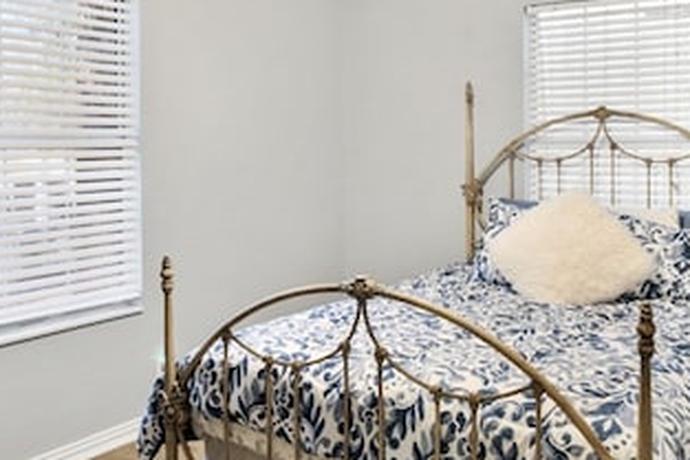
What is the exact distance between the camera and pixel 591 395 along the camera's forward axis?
76.7 inches

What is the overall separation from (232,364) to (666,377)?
1315mm

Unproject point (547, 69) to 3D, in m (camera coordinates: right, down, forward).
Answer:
(1.11, -0.87, 4.05)

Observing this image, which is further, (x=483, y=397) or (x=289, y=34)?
(x=289, y=34)

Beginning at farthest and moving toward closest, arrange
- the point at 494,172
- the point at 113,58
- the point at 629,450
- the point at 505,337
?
the point at 494,172 > the point at 113,58 > the point at 505,337 > the point at 629,450

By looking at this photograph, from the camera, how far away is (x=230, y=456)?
2576mm

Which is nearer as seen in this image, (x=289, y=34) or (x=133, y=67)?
(x=133, y=67)

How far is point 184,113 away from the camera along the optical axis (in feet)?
12.6

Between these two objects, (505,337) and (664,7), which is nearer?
(505,337)

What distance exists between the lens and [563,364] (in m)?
2.24

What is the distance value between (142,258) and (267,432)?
157cm

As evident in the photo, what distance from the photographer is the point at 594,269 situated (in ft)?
10.1

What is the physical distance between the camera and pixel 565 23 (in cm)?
398

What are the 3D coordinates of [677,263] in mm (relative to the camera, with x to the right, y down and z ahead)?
(1416, 140, 3143)

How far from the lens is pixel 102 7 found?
347 centimetres

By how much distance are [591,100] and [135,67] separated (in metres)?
2.27

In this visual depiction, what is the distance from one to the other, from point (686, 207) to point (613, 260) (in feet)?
2.80

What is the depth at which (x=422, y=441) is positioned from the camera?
6.61 feet

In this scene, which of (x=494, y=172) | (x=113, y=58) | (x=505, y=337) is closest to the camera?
(x=505, y=337)

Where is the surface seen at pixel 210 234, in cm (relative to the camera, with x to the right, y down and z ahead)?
(-68, 2, 401)

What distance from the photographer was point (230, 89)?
407 centimetres

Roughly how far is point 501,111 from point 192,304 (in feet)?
6.40

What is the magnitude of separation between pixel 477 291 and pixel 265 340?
115 cm
